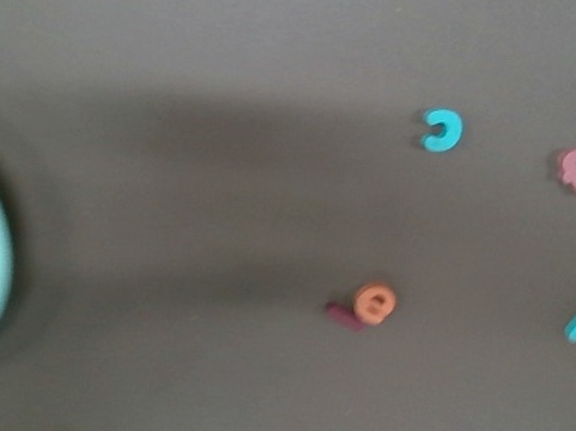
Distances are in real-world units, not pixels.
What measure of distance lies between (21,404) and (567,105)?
40.1cm

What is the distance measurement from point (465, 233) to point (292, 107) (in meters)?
0.139

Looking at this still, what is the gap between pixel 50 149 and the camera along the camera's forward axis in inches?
13.08

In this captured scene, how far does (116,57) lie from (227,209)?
106 mm

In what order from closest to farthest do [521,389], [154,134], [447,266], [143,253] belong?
[154,134]
[143,253]
[447,266]
[521,389]

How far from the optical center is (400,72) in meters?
0.340

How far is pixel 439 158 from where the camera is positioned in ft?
1.179

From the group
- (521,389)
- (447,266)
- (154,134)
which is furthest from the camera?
(521,389)

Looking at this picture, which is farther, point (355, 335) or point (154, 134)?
point (355, 335)

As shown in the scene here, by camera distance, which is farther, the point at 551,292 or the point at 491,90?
the point at 551,292

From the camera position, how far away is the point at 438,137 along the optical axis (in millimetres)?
352

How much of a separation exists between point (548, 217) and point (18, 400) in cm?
37.3

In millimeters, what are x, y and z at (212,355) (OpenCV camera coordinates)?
(-51, 95, 387)

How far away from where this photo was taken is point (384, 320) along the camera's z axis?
39.2 cm

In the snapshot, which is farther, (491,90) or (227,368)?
(227,368)

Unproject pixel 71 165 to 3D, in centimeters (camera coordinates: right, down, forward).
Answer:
(-12.6, -2.9, 33.7)

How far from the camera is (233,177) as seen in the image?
13.76 inches

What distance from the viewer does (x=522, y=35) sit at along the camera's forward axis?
34.1cm

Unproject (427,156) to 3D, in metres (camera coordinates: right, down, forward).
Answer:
(0.084, -0.035, 0.358)

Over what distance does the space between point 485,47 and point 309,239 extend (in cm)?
15.0

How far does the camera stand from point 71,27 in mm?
314

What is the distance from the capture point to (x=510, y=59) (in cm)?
34.4

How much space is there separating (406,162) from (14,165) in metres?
0.231
